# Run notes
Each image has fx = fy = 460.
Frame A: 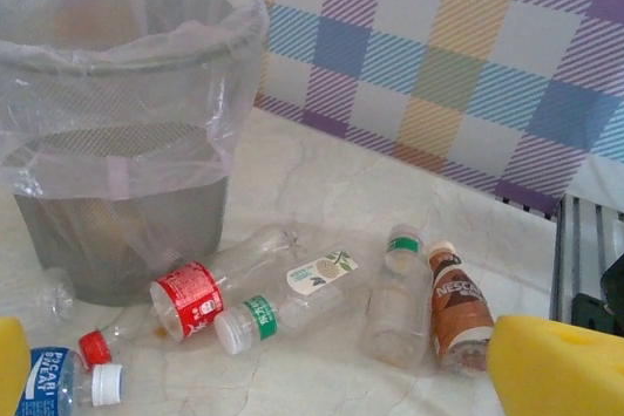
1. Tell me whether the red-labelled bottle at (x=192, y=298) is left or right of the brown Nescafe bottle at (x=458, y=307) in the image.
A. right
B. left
B
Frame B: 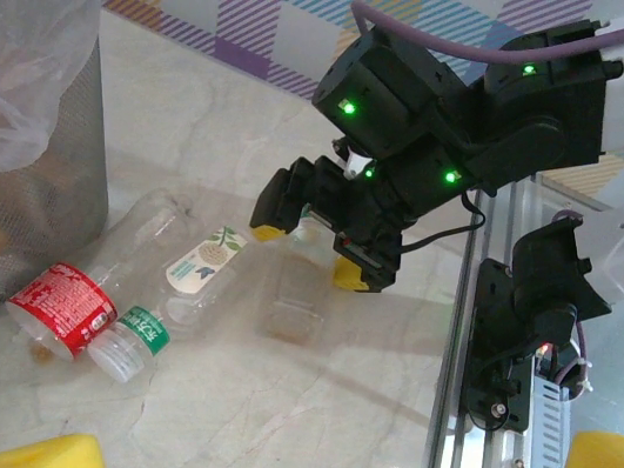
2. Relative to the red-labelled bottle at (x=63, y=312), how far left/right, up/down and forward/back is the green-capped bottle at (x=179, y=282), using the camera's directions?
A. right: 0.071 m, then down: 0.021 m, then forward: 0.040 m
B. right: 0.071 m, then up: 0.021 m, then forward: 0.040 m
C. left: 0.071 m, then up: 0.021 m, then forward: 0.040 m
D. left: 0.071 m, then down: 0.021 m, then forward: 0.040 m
B
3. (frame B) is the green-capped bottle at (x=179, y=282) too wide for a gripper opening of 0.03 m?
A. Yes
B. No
A
